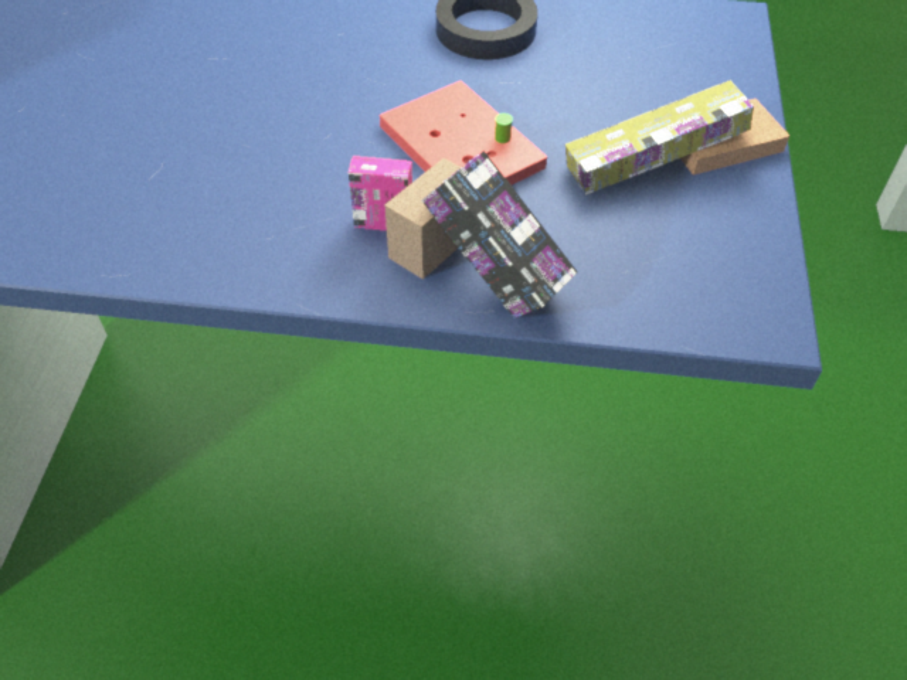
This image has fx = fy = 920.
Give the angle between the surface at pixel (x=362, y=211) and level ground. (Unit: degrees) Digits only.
90
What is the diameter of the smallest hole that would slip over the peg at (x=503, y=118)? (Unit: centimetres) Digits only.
1.6
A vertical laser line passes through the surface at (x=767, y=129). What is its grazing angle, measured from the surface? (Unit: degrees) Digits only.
90
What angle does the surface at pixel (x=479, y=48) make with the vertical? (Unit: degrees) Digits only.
0
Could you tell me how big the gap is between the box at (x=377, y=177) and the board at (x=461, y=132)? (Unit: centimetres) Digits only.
4.2
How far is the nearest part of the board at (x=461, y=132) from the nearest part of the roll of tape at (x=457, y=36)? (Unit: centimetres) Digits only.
5.9
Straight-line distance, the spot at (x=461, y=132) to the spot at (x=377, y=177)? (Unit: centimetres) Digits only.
14.6
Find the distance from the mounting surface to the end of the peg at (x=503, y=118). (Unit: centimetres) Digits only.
2.3
